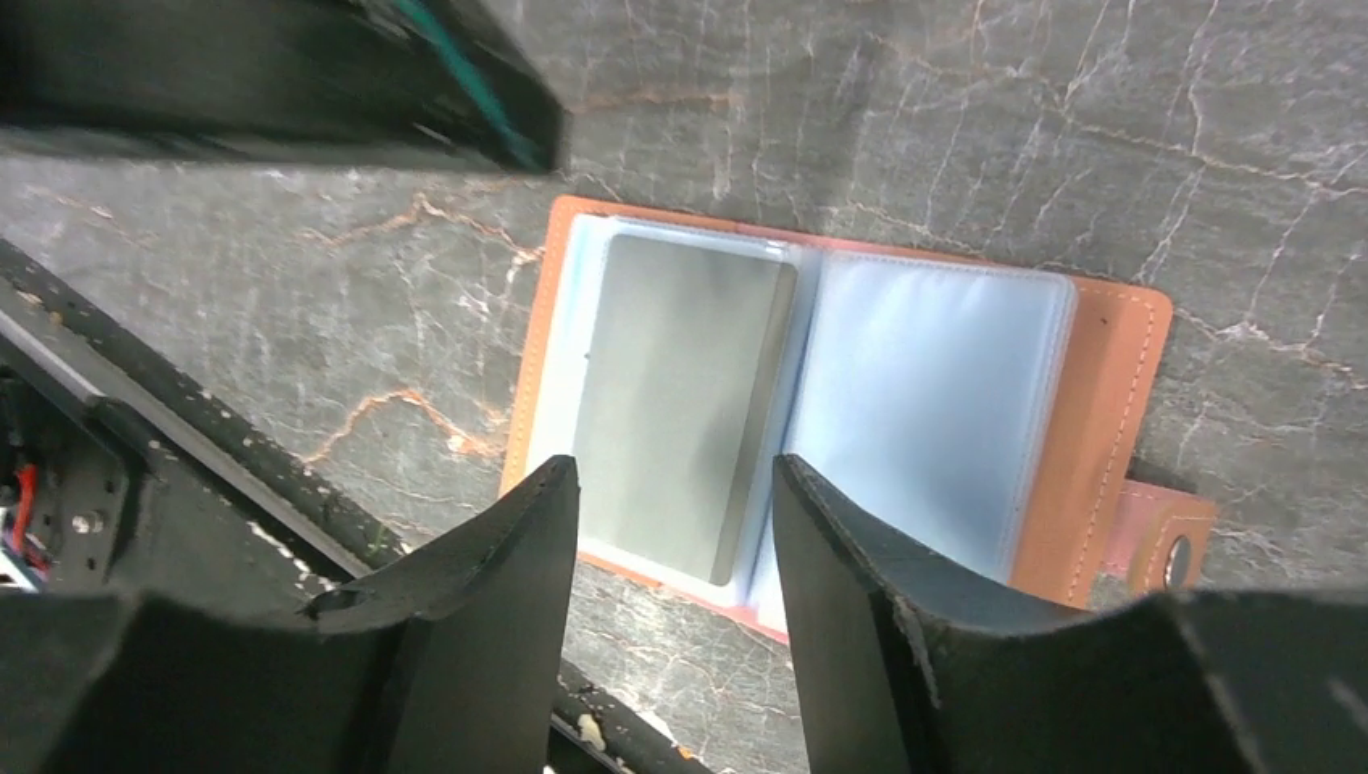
Is the plain grey card skinnier than 3.3 centimetres? -> No.
what move in the camera's directions, left/right, up/down and forward/back, gets the plain grey card at <696, 302> to where the brown folding card holder at <1109, 524> is? Use centimetres. -> 9.1 centimetres to the right; 5.3 centimetres down; 3.1 centimetres back.
